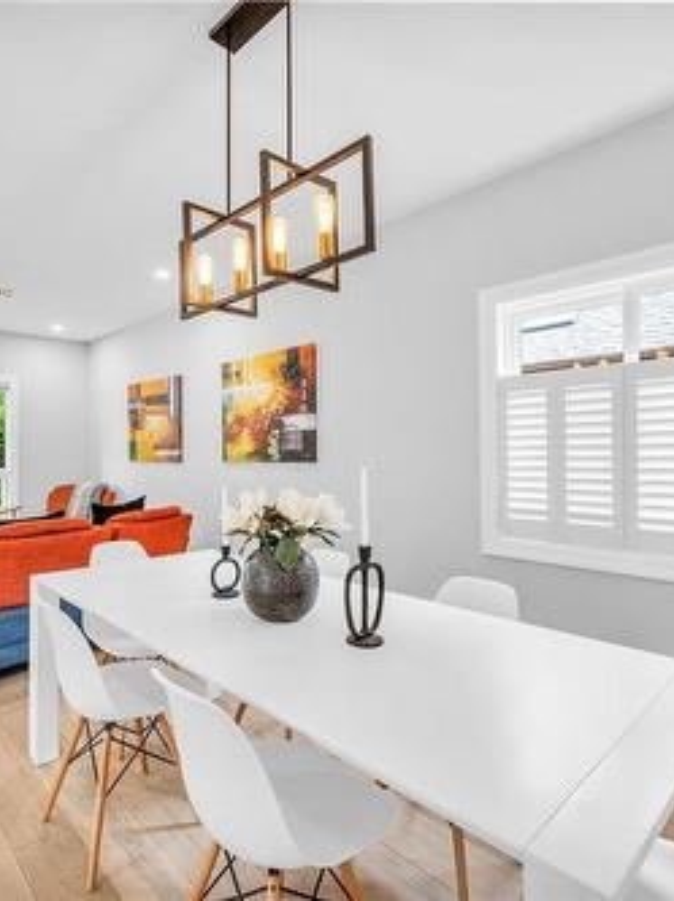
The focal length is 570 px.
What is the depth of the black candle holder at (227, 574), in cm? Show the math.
Opposite edges: (225, 543), (225, 599)
Actual size: about 20.7 cm
Apparent size = 599 - 543 = 56 px
Depth = focal length * actual size / apparent size = 570 * 20.7 / 56 = 210.7 cm
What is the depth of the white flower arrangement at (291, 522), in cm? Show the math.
Opposite edges: (223, 531), (345, 525)
Actual size: about 35.2 cm
Apparent size = sqrt((345 - 223)^2 + (531 - 525)^2) = 122 px
Depth = focal length * actual size / apparent size = 570 * 35.2 / 122 = 164.5 cm
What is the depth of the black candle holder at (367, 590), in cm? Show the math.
Opposite edges: (364, 544), (364, 649)
Actual size: about 27.1 cm
Apparent size = 649 - 544 = 105 px
Depth = focal length * actual size / apparent size = 570 * 27.1 / 105 = 147.1 cm
